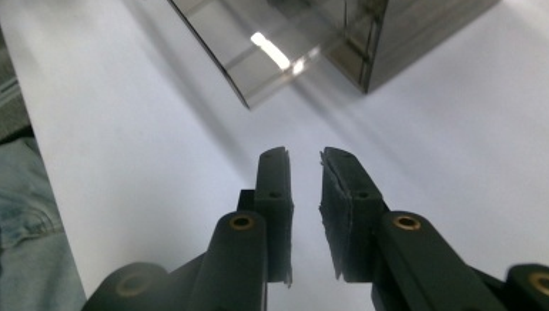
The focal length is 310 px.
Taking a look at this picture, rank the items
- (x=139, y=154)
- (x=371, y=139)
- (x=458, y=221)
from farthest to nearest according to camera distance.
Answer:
1. (x=139, y=154)
2. (x=371, y=139)
3. (x=458, y=221)

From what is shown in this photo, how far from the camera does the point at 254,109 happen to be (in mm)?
228

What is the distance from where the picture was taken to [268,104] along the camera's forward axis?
22.7 cm

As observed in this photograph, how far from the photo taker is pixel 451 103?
0.668 ft

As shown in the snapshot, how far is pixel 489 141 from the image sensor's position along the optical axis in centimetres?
19.1

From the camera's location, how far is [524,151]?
0.185 m

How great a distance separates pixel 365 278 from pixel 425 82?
17.7 centimetres

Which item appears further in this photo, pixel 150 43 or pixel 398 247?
pixel 150 43

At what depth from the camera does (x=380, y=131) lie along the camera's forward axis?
206 mm

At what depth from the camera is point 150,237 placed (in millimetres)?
207

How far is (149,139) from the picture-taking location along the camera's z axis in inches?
9.24

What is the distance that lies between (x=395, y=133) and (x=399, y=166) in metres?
0.023

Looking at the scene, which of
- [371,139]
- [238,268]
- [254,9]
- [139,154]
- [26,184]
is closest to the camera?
[238,268]

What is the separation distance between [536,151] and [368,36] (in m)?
0.124

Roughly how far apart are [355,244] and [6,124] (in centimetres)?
145.9

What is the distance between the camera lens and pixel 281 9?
0.845ft

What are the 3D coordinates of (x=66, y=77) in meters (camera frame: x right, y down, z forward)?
(-0.184, -0.069, 0.273)

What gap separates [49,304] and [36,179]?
0.445ft

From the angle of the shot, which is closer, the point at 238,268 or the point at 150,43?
the point at 238,268

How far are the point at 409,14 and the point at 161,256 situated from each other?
20.5cm

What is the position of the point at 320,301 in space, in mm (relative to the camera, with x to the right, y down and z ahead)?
(26, 83, 176)

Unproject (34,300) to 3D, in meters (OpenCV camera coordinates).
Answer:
(-0.209, 0.127, 0.272)

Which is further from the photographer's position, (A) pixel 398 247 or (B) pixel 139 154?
(B) pixel 139 154
